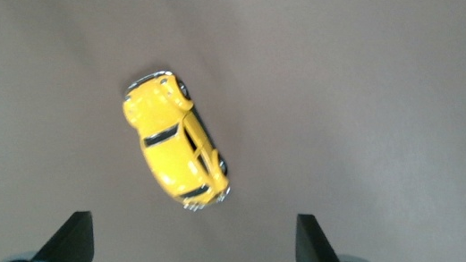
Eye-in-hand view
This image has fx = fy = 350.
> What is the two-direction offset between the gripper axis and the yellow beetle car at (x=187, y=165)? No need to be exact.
Lining up the fingers on the yellow beetle car at (x=187, y=165) means moving them 1 centimetre left and 0 centimetres up.
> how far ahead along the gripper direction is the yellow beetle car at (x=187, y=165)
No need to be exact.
Looking down the gripper's axis, the fingertips are behind the yellow beetle car at (x=187, y=165) by 8 centimetres.
